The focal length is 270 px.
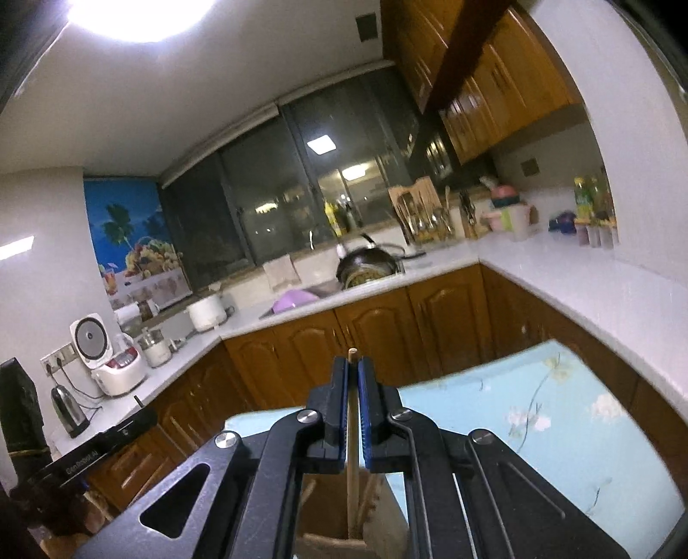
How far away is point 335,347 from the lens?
129.5cm

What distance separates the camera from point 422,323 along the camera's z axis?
3.937 feet

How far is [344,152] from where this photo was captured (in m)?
1.682

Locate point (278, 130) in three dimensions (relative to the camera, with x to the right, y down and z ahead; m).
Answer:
(-0.535, -1.239, 1.683)

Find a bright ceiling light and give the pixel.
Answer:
(137,16)

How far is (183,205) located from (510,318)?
2.498m

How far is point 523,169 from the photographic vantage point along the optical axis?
1.183 m

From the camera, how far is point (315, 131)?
166.0cm

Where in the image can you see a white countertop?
(602, 296)

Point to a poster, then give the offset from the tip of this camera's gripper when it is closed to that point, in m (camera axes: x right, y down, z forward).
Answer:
(128, 240), offset (-1.684, -0.450, 1.341)

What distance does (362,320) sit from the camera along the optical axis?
4.055 feet

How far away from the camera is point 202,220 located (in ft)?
6.404

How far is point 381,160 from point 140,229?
194.6 cm

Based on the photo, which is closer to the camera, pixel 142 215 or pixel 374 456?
pixel 374 456

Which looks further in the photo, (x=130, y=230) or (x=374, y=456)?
(x=130, y=230)

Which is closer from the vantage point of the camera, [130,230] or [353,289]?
[353,289]

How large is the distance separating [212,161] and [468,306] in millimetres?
2161

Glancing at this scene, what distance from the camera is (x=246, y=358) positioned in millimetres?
1396

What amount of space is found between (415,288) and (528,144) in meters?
1.040

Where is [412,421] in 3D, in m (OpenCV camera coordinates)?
(0.019, 0.039, 0.074)
